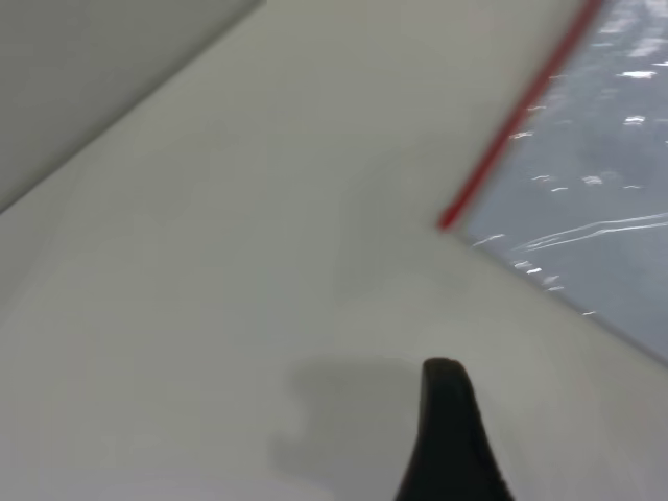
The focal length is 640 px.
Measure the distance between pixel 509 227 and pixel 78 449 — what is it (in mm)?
388

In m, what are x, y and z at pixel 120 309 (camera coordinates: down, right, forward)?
(0.042, -0.182, 0.530)

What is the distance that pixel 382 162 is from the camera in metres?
0.538

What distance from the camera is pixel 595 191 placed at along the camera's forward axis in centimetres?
52.0

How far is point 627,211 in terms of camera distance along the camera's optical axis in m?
0.514

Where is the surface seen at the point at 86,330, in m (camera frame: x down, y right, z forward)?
(0.059, -0.209, 0.529)

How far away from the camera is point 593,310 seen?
505mm

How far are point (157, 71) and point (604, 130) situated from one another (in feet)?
1.242

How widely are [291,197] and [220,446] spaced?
0.209 metres

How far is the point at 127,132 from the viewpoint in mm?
560

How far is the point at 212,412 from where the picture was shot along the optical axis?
0.511 m

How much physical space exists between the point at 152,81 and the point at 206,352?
238 millimetres

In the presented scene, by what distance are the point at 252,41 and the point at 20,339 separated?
0.320 meters

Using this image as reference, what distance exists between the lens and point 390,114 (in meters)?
0.545

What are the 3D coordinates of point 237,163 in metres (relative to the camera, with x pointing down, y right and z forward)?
(-0.081, -0.088, 0.546)

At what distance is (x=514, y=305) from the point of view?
0.512 m

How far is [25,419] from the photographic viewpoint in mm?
520

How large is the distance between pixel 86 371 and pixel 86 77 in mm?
235
